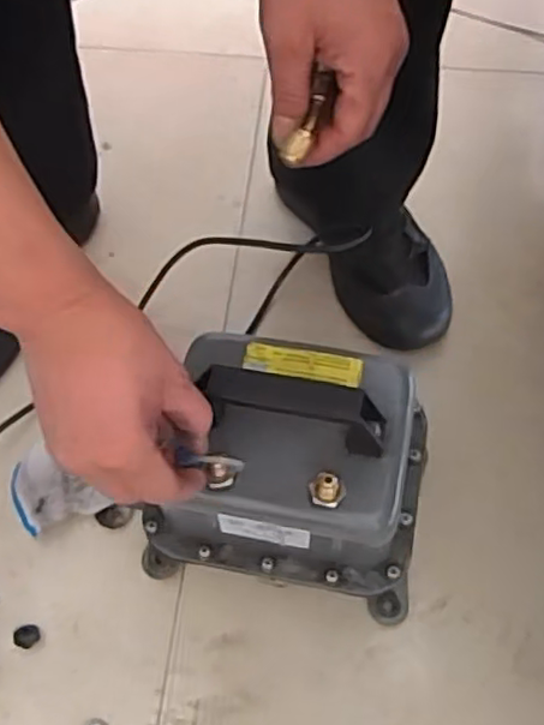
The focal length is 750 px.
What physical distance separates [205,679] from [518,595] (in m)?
0.259

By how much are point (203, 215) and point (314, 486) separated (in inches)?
16.91

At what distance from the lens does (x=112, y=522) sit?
0.639 meters

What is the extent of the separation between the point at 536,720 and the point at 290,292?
428mm

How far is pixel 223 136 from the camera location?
2.815 feet

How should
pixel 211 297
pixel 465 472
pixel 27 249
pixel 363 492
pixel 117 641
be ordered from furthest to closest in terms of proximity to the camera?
pixel 211 297 > pixel 465 472 > pixel 117 641 > pixel 363 492 > pixel 27 249

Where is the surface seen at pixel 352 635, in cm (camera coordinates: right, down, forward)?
(6.4, 21.7, 59.5)

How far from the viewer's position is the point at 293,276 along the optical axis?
0.748m

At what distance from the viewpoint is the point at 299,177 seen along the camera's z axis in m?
0.802

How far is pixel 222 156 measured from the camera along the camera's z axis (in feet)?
2.778

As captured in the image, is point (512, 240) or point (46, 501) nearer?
point (46, 501)

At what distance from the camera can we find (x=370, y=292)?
724 millimetres

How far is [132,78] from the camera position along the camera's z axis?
85.8 cm

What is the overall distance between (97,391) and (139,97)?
22.96 inches

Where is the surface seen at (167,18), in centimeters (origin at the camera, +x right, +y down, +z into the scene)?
(-14.3, -47.1, 104.0)

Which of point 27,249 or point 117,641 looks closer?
point 27,249

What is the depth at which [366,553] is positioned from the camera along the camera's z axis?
0.516 metres

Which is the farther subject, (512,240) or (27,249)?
(512,240)

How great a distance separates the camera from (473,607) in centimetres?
60.4

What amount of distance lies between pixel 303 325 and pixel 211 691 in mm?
338

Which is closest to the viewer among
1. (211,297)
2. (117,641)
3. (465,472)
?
(117,641)

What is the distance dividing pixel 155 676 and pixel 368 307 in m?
0.379

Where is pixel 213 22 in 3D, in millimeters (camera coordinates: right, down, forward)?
(-76, -443, 988)
